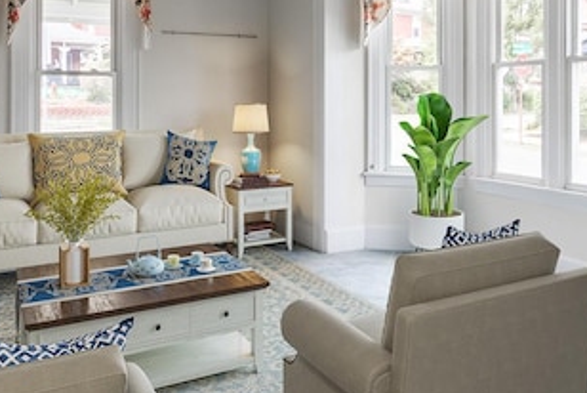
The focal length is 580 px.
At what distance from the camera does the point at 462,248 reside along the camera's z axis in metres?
1.69

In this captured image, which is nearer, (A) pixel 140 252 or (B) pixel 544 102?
(A) pixel 140 252

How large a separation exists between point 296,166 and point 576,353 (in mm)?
3575

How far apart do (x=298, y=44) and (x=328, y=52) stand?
0.49 metres

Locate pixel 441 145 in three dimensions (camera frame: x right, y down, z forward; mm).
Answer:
(1054, -372, 4099)

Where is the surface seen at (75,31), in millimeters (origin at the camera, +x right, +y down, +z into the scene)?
(-1838, -1404, 4827)

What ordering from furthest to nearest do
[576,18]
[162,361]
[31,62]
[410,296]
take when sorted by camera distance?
1. [31,62]
2. [576,18]
3. [162,361]
4. [410,296]

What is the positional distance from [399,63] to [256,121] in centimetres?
131

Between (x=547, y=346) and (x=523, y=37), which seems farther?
(x=523, y=37)

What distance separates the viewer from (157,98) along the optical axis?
514cm

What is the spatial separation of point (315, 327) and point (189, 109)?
3.76 m

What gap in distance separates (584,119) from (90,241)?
3.46m

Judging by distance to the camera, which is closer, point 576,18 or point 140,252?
point 140,252

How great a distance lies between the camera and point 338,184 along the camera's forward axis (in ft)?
15.9

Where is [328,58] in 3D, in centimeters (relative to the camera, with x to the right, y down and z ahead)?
(29, -114, 465)

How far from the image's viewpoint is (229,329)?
9.14 feet

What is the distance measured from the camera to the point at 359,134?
192 inches

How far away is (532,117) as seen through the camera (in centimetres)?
416

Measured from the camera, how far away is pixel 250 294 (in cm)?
283

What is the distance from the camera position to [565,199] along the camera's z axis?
392 cm

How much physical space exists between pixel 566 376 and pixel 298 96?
144 inches

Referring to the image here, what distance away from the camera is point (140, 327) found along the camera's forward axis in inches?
103

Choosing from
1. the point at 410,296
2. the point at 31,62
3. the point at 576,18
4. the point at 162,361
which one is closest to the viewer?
the point at 410,296
